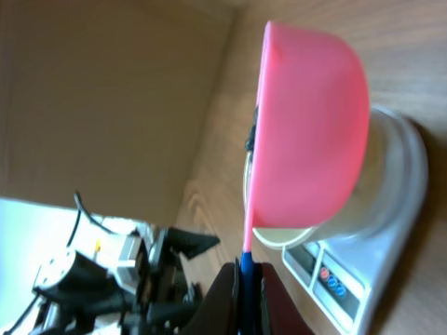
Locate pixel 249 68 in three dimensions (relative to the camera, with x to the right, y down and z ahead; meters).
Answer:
(0.064, -0.243, 0.736)

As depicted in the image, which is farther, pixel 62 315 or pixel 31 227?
pixel 31 227

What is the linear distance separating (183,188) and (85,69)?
1.570 feet

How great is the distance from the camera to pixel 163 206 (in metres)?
1.10

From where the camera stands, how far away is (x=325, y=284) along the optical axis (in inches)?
12.49

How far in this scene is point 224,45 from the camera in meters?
0.98

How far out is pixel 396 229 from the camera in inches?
9.67

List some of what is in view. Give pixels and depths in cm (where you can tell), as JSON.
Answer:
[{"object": "bowl", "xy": [369, 209], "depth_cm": 24.9}, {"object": "scoop", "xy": [313, 131]}]

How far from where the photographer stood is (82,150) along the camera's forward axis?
970 millimetres

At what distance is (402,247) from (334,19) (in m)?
0.34

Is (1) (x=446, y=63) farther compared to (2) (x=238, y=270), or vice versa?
(1) (x=446, y=63)

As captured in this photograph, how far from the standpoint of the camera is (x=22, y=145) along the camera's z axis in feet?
3.03

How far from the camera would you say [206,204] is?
32.08 inches

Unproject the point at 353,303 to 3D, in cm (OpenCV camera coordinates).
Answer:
(12.3, 12.9, 27.5)

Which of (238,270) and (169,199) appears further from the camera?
(169,199)

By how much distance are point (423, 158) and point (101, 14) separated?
36.03 inches

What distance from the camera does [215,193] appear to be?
2.520ft

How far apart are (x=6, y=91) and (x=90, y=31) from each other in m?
0.28
